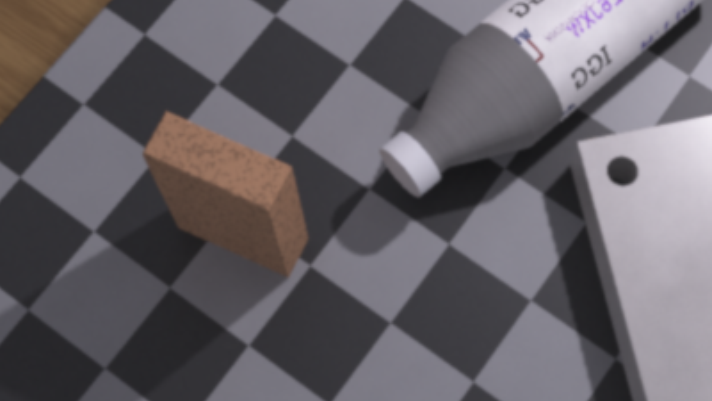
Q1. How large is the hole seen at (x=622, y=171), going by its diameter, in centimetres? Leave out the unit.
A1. 1.5

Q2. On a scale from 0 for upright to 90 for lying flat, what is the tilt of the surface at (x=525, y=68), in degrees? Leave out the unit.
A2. 74

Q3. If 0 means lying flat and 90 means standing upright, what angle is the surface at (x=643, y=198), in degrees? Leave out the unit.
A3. 0

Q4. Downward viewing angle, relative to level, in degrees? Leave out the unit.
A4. 71

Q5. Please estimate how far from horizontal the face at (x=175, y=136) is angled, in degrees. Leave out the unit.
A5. 0

